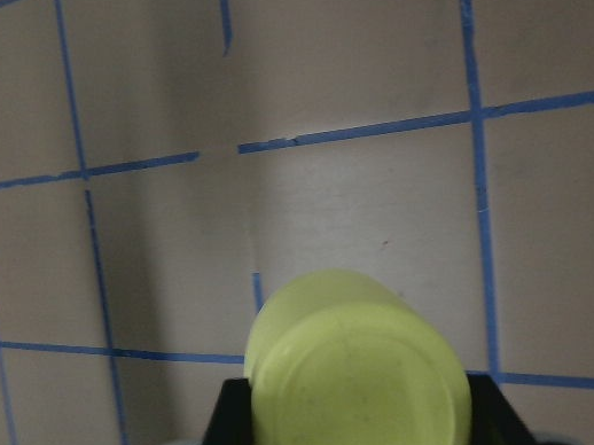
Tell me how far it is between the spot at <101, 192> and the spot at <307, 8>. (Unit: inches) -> 13.8 in
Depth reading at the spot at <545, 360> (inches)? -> 18.2 in
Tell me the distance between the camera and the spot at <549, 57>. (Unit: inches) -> 16.5 in
